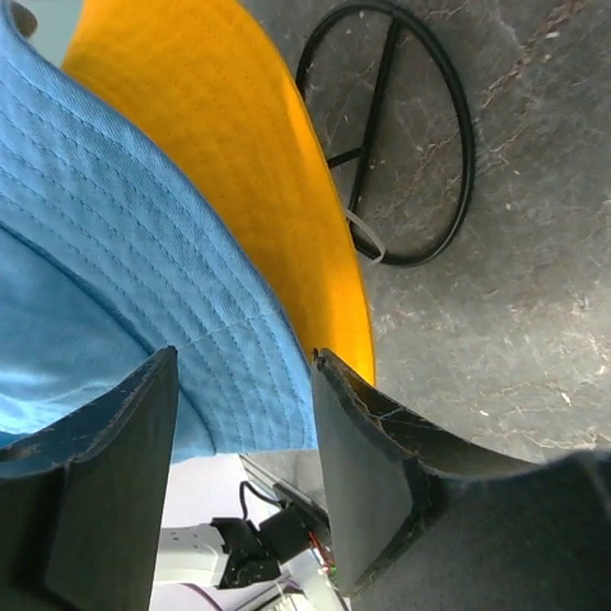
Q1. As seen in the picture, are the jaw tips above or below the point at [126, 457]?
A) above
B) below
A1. A) above

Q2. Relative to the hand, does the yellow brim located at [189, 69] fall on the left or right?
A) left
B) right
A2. A) left

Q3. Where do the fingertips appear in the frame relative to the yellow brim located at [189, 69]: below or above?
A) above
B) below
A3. B) below

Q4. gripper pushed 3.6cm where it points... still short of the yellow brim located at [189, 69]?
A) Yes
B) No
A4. A) Yes

